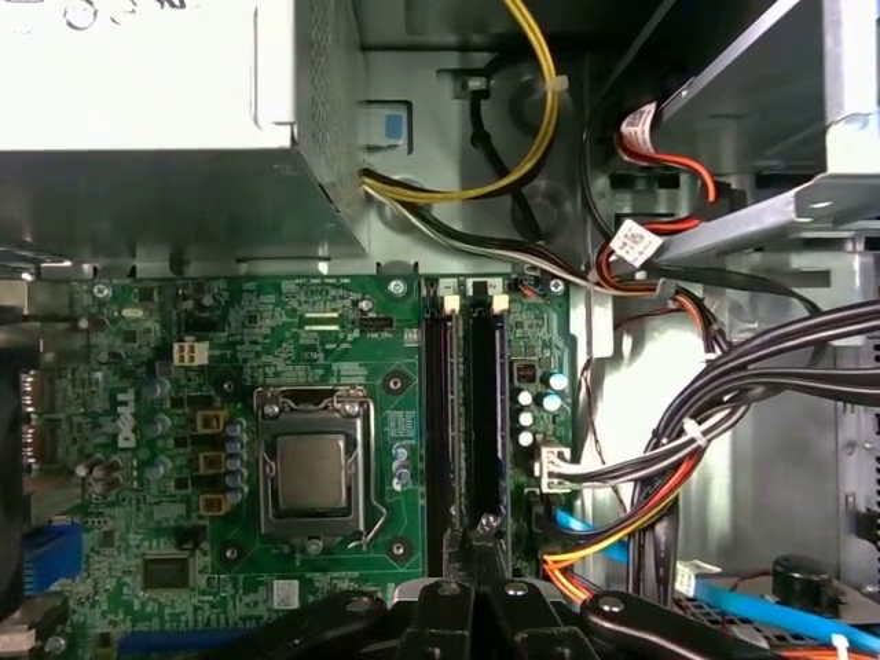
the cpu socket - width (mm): 48
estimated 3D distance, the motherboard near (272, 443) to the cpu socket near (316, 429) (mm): 20
